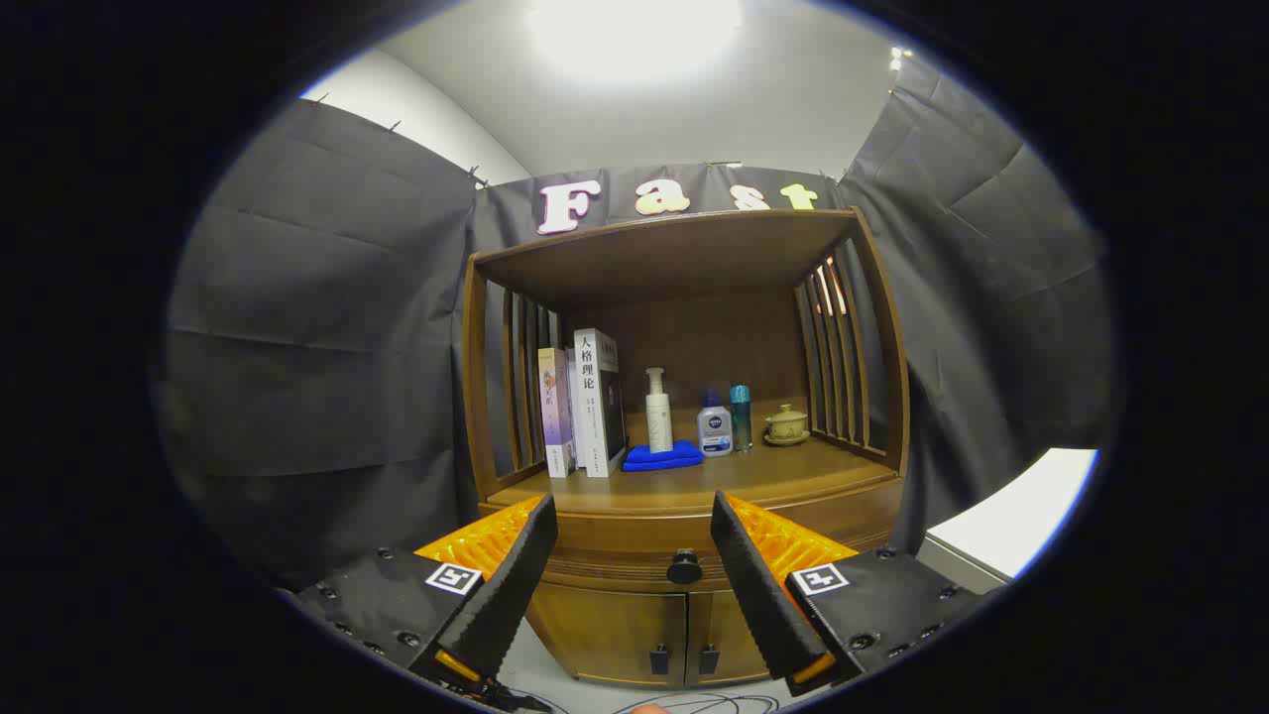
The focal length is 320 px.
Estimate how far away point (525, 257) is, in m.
0.41
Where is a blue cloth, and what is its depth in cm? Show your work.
Position in the image: (685, 457)
Edge pixels: (626, 460), (700, 451)
Size in the image = √((700 − 626)² + (460 − 451)²) = 75 px
True size ≈ 12.2 cm
Depth = focal length × true size / size in the image = 320 × 12.2 / 75 = 52.1 cm
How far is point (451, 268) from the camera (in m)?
0.99
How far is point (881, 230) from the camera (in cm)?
106.2
